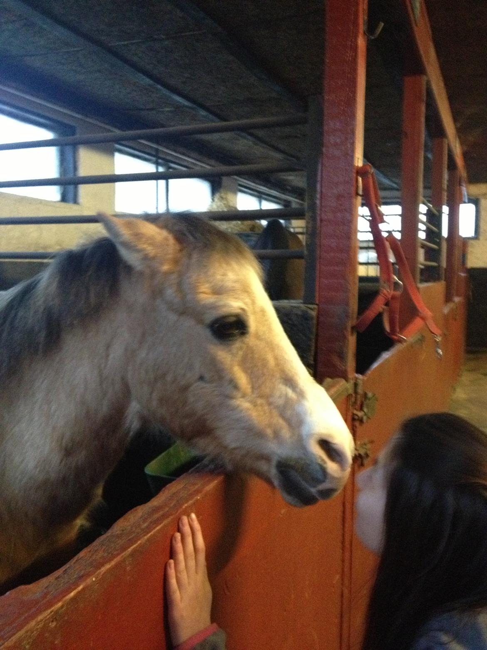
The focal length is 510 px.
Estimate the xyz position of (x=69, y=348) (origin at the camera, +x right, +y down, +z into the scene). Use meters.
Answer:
(-0.47, 0.06, 1.36)

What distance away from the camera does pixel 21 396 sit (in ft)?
4.58

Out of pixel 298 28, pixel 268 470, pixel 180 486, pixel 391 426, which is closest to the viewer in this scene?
pixel 180 486

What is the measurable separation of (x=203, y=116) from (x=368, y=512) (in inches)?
197

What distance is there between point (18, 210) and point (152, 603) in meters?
4.58

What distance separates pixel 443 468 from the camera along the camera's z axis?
1.08 meters

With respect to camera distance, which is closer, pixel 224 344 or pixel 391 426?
pixel 224 344

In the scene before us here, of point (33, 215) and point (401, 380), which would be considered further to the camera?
point (33, 215)

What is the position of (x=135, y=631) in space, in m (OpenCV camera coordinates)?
(-0.16, 0.46, 0.76)

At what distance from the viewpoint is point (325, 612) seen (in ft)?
5.49

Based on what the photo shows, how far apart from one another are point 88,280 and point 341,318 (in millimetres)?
905

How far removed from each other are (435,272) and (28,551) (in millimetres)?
4408

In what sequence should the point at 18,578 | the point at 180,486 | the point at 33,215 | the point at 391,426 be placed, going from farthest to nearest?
the point at 33,215
the point at 391,426
the point at 18,578
the point at 180,486

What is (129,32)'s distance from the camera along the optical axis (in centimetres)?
335

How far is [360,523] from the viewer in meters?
1.26

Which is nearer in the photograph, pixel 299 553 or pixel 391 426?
pixel 299 553

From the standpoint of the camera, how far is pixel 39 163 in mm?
4930

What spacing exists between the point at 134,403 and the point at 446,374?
441cm

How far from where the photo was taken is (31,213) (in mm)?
4844

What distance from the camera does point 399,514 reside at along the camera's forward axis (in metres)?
1.10

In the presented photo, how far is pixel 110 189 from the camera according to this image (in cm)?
587

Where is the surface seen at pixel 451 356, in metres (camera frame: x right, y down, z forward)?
(2.39, 0.36, 5.82)

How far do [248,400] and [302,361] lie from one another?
2.34 feet
